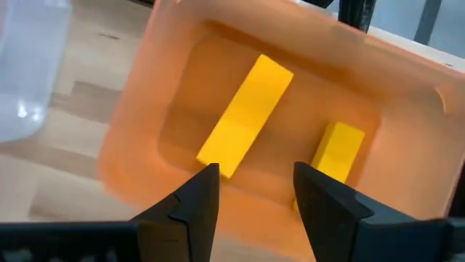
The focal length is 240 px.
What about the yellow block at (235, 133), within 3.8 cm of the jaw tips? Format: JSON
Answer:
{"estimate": false}
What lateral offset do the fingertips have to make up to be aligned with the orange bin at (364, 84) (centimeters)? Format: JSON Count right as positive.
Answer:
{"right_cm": 9.0}
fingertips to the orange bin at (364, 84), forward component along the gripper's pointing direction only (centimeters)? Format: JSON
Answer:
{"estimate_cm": 9.1}
